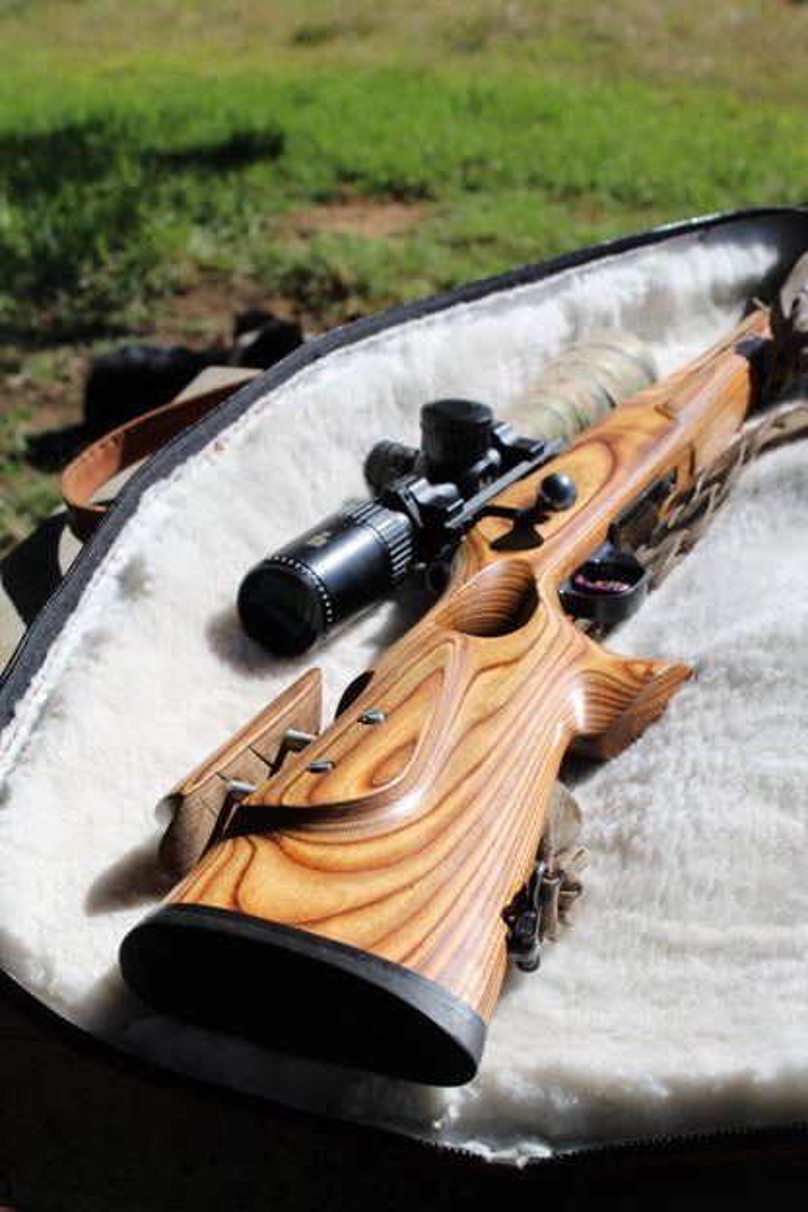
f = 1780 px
Relative to the camera, the laminated wood rifle stock at (x=447, y=768) sits at a depth of 71.3 centimeters.
Measured from the camera, the farther of the surface at (x=65, y=1009) and the leather strap at (x=140, y=443) is the leather strap at (x=140, y=443).
Seen from the camera, the surface at (x=121, y=395) lies at a depth of 145.9 centimeters.
The actual distance between the laminated wood rifle stock at (x=447, y=768) and the surface at (x=437, y=676) is close to 5.3 centimeters.
Seen from the camera, the surface at (x=437, y=676) lies at a depth of 75.2 centimeters.
The distance between the lens and the surface at (x=226, y=1016) is 68.7 centimeters.
Going straight from the leather strap at (x=140, y=443) to the surface at (x=121, y=395) covers 36.6 centimeters.
